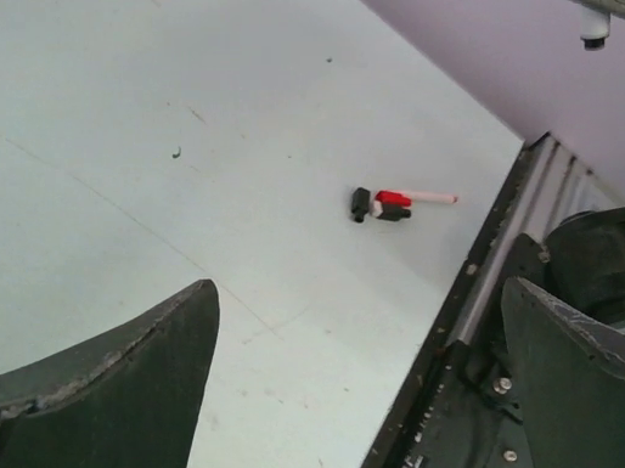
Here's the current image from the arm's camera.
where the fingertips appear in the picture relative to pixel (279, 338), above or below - above
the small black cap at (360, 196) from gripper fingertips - 323mm
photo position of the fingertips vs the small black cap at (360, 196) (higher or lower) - lower
